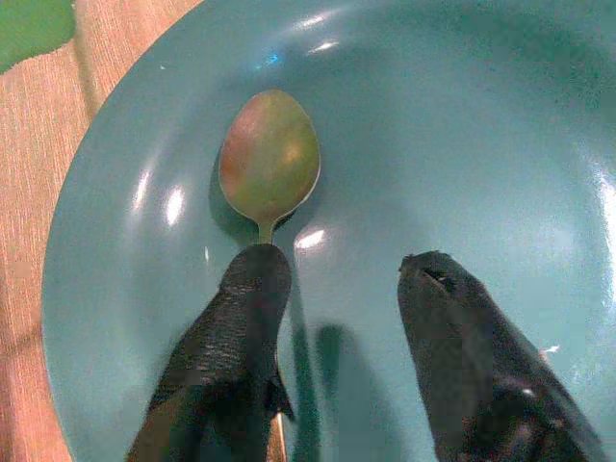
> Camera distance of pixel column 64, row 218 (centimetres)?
13.7 cm.
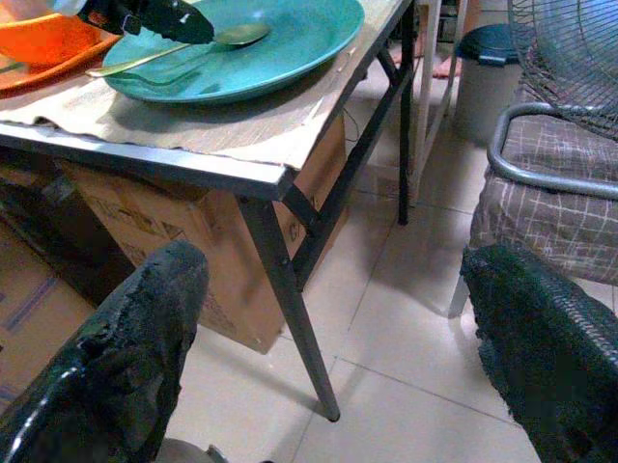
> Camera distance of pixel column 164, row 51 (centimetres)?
38.0 cm.
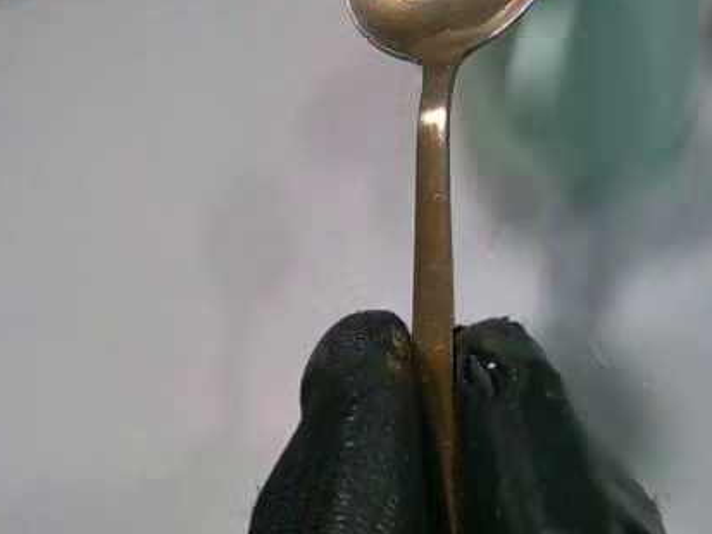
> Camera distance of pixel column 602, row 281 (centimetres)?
22.1 cm.
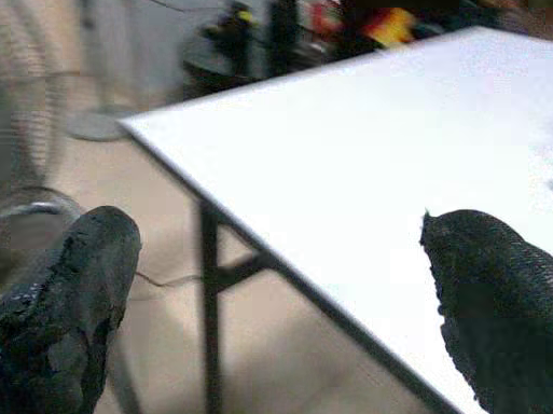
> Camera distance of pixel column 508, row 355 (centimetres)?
7.4 cm.
